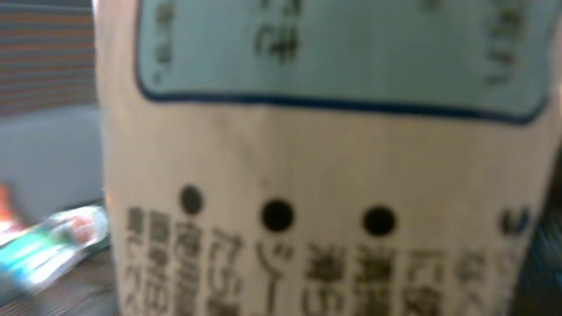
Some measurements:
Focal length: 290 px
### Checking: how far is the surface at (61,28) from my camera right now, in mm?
Somewhere near 311 mm.

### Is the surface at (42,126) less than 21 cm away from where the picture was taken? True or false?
false

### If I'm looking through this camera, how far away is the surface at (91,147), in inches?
Estimated at 18.4 in.

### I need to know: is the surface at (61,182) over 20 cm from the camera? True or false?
true

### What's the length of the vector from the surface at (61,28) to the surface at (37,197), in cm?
Roughly 24.2 cm.

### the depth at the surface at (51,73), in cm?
About 36.3 cm.

